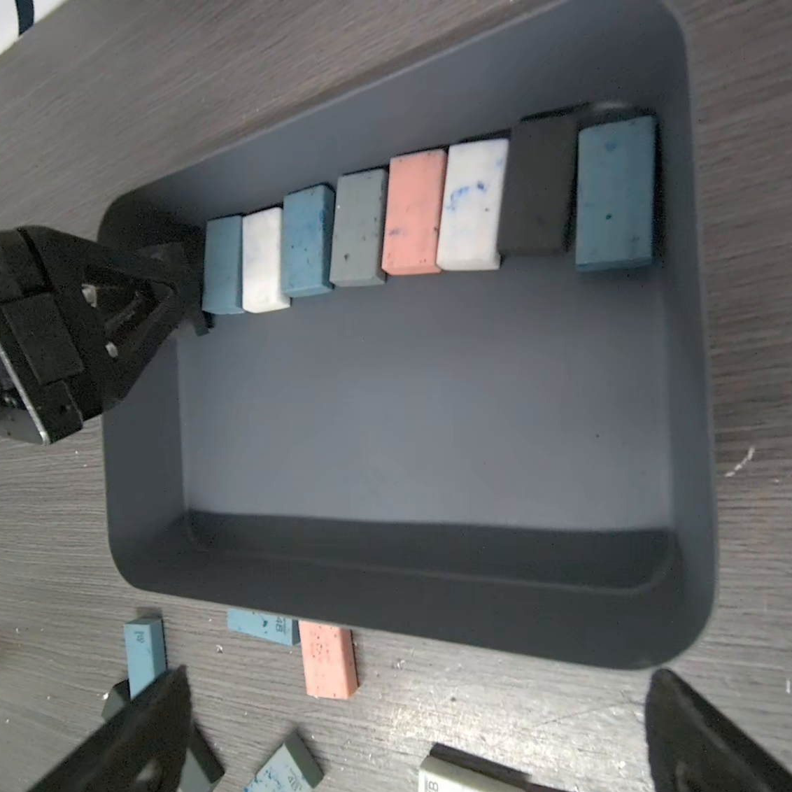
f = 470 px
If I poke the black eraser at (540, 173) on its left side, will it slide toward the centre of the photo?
no
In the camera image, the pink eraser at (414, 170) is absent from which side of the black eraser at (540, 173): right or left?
right
